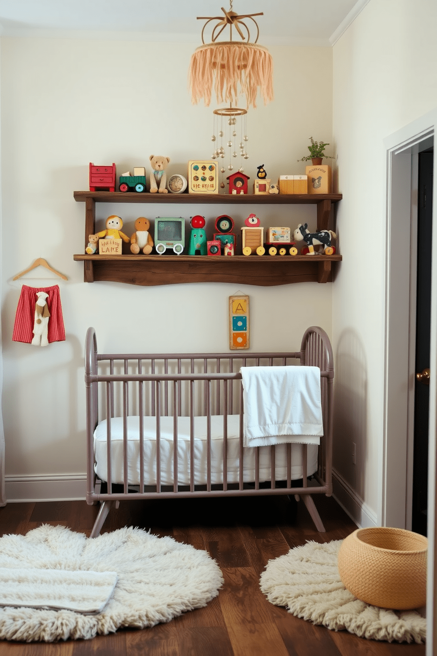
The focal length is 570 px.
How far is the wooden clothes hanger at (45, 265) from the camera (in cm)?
301.4
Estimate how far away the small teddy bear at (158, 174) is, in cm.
293.4
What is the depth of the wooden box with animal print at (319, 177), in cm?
301.0
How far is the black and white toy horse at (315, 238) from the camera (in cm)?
301.8
